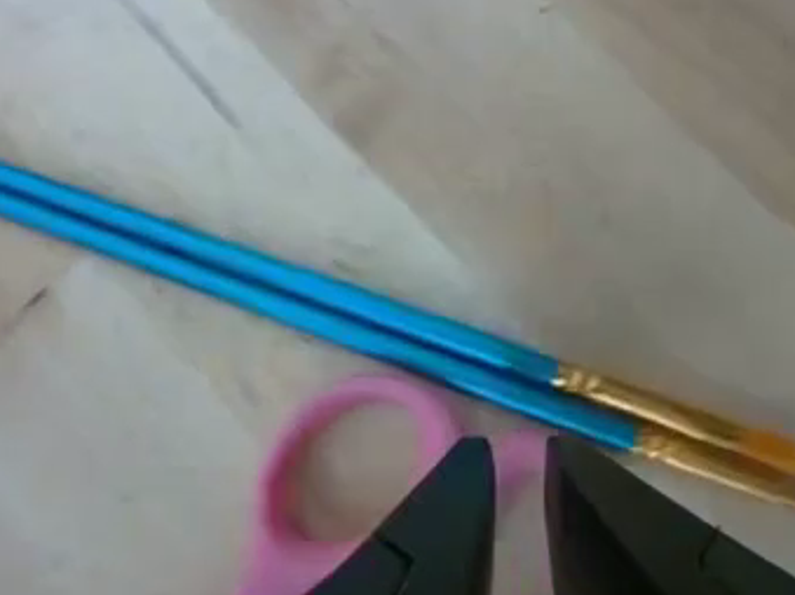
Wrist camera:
How far is the pink-handled scissors at [291, 561] beyond where the jaws currently end, along the gripper axis (cm)?
About 0.8 cm
Follow the gripper's pointing line: does it get within 3 cm of the pink-handled scissors at [291, 561]? Answer yes or no.
No
